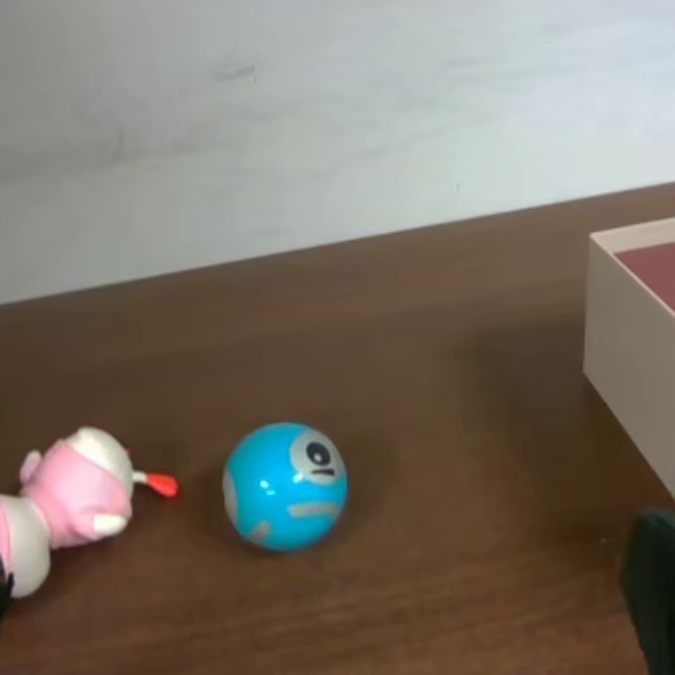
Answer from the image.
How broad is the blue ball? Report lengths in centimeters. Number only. 5.7
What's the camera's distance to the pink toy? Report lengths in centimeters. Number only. 32.1
